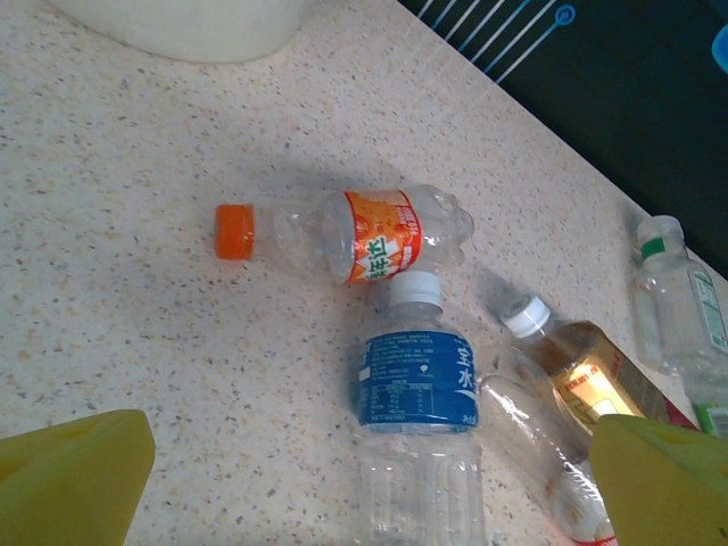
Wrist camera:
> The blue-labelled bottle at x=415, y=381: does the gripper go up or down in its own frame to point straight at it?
down
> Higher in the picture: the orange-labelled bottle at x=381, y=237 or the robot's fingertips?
the orange-labelled bottle at x=381, y=237
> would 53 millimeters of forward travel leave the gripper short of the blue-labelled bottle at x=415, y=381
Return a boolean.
true
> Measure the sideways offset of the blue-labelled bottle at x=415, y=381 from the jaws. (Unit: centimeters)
right 2.2 centimeters
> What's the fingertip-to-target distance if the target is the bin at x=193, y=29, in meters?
0.271 meters
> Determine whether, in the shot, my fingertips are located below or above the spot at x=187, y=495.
above
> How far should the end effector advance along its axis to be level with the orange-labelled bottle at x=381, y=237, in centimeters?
16.2 centimeters
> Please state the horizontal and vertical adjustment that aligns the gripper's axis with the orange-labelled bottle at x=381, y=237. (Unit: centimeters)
right 0.6 centimeters, down 2.2 centimeters
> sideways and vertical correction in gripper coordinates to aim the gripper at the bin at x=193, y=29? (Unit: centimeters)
left 10.9 centimeters, up 8.3 centimeters
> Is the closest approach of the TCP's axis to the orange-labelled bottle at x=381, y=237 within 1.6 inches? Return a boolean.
true
